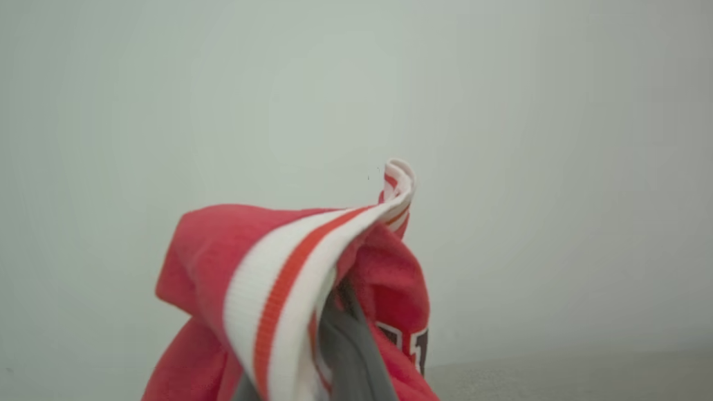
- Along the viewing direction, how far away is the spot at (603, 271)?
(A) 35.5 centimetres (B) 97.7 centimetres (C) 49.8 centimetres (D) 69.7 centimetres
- (D) 69.7 centimetres
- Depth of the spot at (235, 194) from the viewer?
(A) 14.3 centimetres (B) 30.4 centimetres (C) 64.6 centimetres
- (C) 64.6 centimetres
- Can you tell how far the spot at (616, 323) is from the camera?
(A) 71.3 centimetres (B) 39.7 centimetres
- (A) 71.3 centimetres
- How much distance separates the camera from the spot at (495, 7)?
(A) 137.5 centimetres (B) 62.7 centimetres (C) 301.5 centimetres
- (B) 62.7 centimetres
